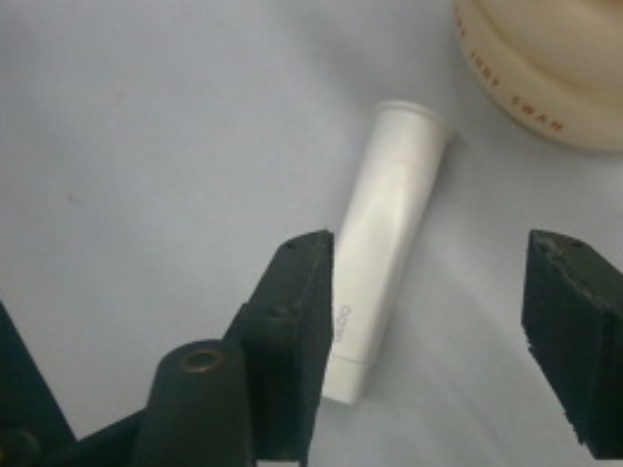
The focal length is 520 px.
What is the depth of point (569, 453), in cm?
15.1
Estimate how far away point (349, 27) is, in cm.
19.0
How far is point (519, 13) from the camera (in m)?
0.124
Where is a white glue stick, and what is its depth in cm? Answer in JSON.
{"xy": [413, 133], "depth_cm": 15.4}
